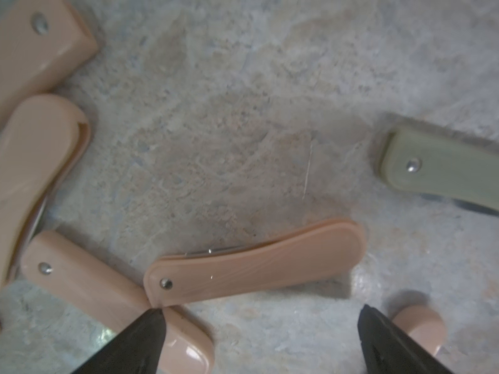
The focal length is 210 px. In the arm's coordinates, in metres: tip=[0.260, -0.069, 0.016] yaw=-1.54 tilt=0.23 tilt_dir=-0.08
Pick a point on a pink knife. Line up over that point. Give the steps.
Pink knife: pixel (253, 268)
Spot straight below the gripper: (263, 302)
Gap right in the image ≈ -0.004 m
Gap up in the image ≈ 0.020 m
Image right, in the arm's axes = (cos(yaw), sin(yaw)) = (cos(-1.54), sin(-1.54)) = (0.031, -1.000)
Image up, in the arm's axes = (-sin(yaw), cos(yaw)) = (1.000, 0.031)
Move = gap right × image right + gap up × image up = -0.004 × (0.031, -1.000) + 0.020 × (1.000, 0.031) = (0.020, 0.005) m
New position = tip + move = (0.260, -0.069) + (0.020, 0.005) = (0.280, -0.064) m
Length of the move = √(0.020² + 0.005²) = 0.021 m
Lined up before the move (within 0.02 m)? 0.021 ≥ 0.02, so no
